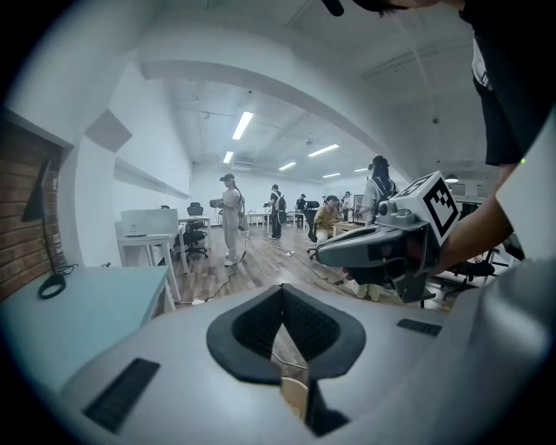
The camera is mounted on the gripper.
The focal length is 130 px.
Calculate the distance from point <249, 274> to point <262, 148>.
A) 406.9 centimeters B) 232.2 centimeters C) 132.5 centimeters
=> A
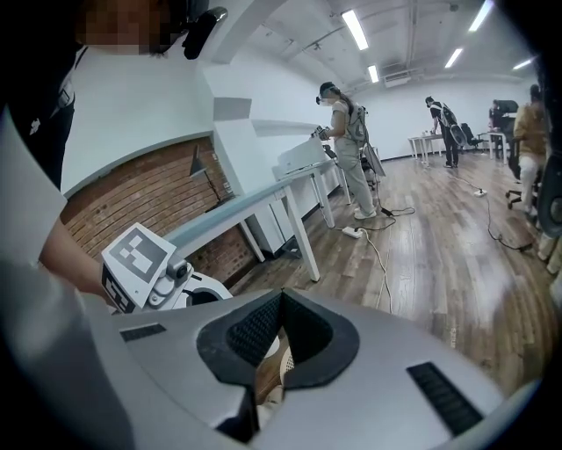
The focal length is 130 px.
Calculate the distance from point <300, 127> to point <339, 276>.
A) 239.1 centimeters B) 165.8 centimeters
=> A
